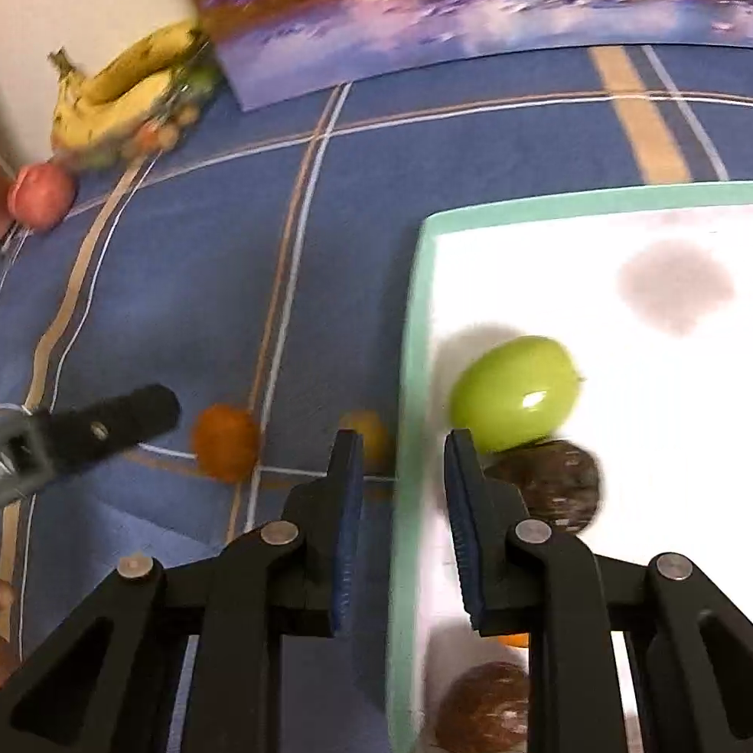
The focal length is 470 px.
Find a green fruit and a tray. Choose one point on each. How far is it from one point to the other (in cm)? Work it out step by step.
Green fruit: pixel (521, 389), depth ≈ 15.2 cm
Tray: pixel (687, 299), depth ≈ 17.8 cm
Offset in the image plane ≈ 9.2 cm
Depth offset = 17.8 - 15.2 = 2.6 cm
Distance = √(offset in the image plane² + depth offset²) = √(9.2² + 2.6²) = 9.6 cm
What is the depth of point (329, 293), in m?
0.242
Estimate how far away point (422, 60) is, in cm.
31.8
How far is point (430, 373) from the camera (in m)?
0.197
